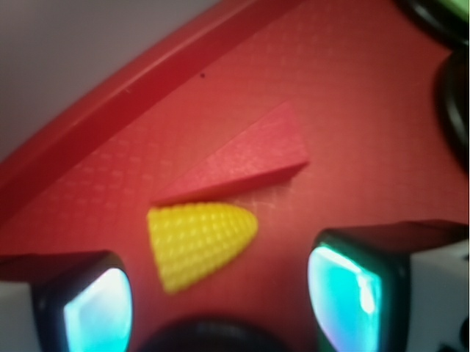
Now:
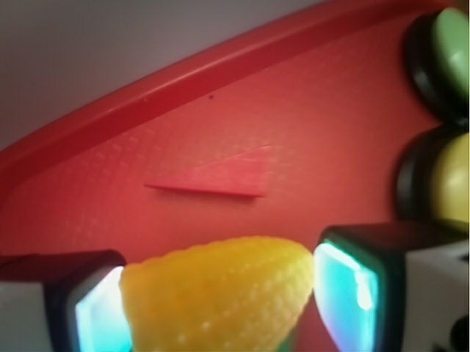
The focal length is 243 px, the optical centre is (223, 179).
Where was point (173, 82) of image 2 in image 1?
[156, 64]
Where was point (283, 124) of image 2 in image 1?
[292, 85]
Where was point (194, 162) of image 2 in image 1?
[201, 151]
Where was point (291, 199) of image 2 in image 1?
[328, 166]
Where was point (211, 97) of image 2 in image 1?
[202, 75]
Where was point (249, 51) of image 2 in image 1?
[234, 14]
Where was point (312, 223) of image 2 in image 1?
[360, 188]
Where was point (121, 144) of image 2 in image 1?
[110, 152]
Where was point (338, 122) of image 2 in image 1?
[353, 69]
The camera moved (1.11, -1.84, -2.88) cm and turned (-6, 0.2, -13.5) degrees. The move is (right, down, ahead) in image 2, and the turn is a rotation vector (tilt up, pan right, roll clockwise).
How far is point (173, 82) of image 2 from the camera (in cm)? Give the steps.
Match in image 1: (156, 64)
Lens distortion: small
With the camera's turn undone = (156, 64) rotated by (6, -0.2, 13.5) degrees = (185, 17)
Shift in y = 17 - 82 = -65 px
Pixels from centre = 17 - 179 = -162 px
Depth = (focal length · move down - pixels from centre · move ahead) / shift = (243 · (-1.84) - (-162) · (-2.88)) / (-65) = (-447.12 - 466.56) / (-65) = -913.68 / (-65) = 14.1 cm
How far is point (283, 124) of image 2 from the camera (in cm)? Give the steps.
Match in image 1: (292, 85)
Lens distortion: small
With the camera's turn undone = (292, 85) rotated by (6, -0.2, 13.5) degrees = (318, 75)
Shift in y = 75 - 124 = -49 px
Pixels from centre = 75 - 179 = -104 px
Depth = (focal length · move down - pixels from centre · move ahead) / shift = (243 · (-1.84) - (-104) · (-2.88)) / (-49) = (-447.12 - 299.52) / (-49) = -746.64 / (-49) = 15.2 cm
